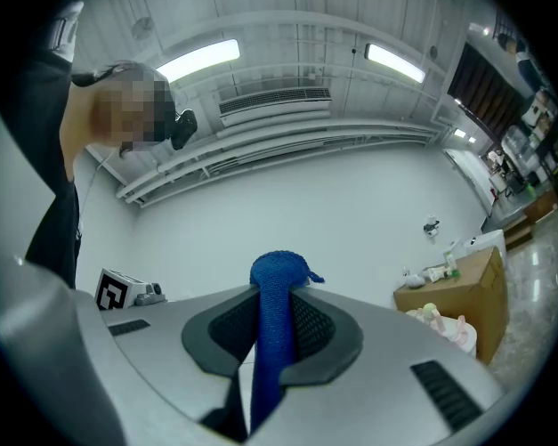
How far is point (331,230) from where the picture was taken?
Somewhere near 4.3 ft.

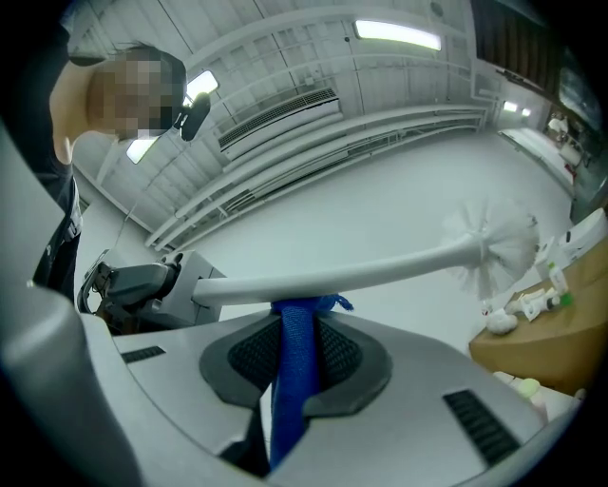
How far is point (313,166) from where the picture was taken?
Somewhere near 5.2 ft.

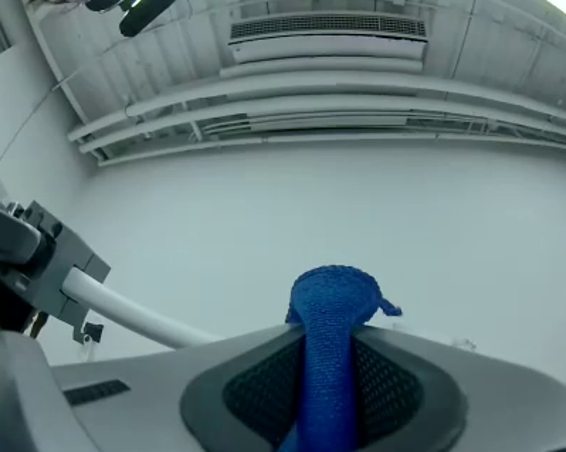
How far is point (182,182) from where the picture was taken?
Somewhere near 5.4 ft.

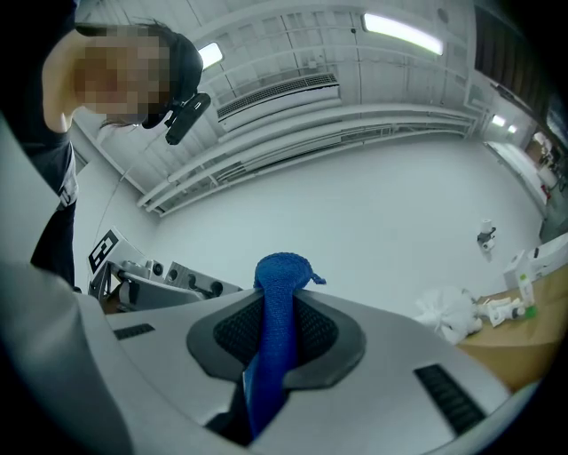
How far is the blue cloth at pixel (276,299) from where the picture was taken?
Somewhere near 0.3 ft.

